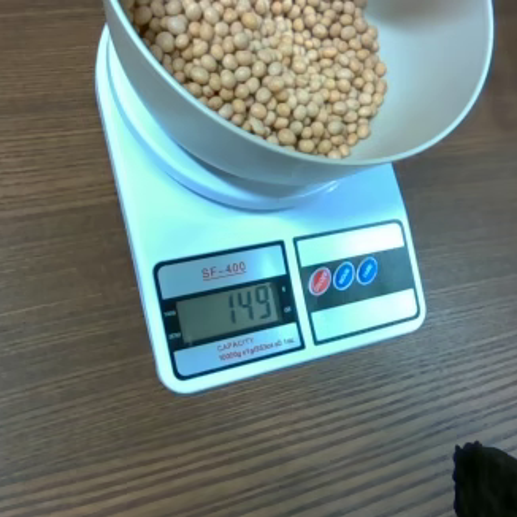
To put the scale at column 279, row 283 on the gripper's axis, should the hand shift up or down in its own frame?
down

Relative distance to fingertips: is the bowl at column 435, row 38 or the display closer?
display

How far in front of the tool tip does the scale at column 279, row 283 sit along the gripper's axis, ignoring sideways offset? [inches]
6.3

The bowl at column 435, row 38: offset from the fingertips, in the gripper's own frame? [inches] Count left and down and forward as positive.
(-3.8, -2.8, 7.6)

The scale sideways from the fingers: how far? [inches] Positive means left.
-1.0

